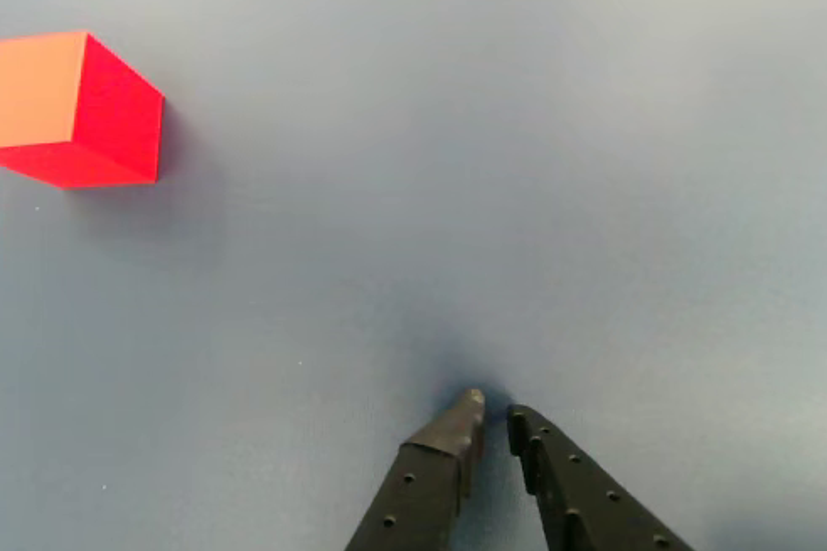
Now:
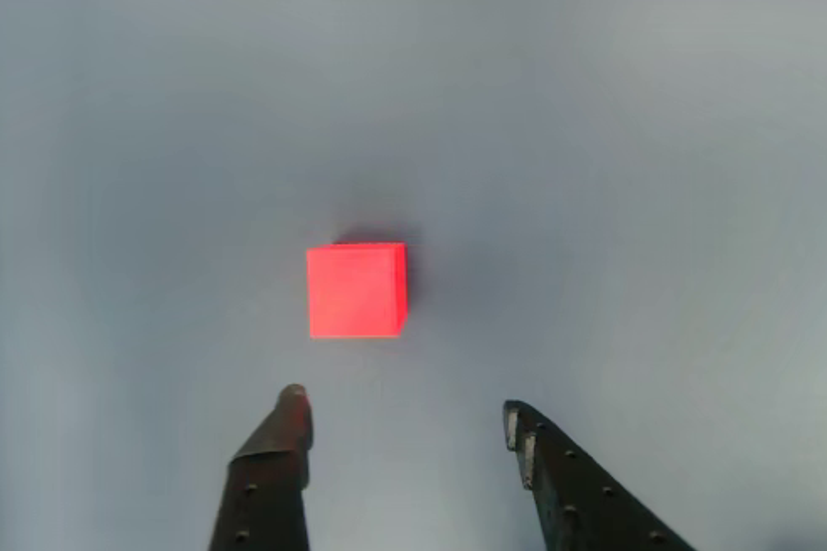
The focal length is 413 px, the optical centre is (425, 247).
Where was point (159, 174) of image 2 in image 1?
out of view
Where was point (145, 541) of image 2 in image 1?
out of view
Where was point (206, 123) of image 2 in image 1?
out of view
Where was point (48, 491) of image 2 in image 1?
out of view
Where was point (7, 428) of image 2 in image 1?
out of view
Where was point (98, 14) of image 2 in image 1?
out of view
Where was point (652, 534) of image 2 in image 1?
on the gripper
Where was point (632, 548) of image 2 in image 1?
on the gripper
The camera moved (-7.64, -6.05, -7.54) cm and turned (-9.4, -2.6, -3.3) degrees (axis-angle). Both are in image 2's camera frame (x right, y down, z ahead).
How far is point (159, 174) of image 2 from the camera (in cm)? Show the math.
Match in image 1: out of view, so can't triangulate
Depth by eye ≈ 18.9 cm
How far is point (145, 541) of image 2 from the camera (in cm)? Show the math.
Match in image 1: out of view, so can't triangulate
Depth by eye ≈ 20.2 cm
